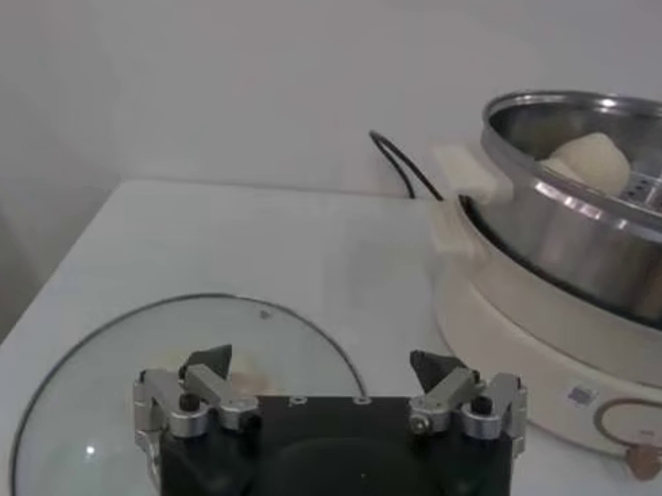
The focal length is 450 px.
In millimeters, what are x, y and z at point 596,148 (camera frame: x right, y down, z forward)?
(250, -94, 436)

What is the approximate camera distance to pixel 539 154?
47.6 centimetres

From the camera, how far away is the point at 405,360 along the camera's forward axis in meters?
0.450

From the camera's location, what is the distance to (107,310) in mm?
449

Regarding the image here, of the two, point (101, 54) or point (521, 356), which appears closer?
point (521, 356)

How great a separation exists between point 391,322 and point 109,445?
0.295 m

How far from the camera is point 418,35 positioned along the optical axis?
0.574 meters

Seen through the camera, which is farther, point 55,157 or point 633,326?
point 55,157

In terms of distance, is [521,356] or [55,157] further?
[55,157]

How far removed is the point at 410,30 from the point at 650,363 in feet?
1.475

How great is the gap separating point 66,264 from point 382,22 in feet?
1.593

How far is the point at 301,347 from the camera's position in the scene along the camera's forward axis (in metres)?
0.438

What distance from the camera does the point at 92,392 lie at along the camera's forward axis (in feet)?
1.194

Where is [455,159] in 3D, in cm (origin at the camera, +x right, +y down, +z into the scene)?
(10.3, -7.4, 38.1)

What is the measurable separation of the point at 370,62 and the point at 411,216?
0.225 m

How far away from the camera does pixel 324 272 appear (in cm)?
54.4

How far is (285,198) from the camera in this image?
669 millimetres

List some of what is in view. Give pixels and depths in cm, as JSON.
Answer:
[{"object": "bun", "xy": [587, 161], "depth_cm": 43.1}]
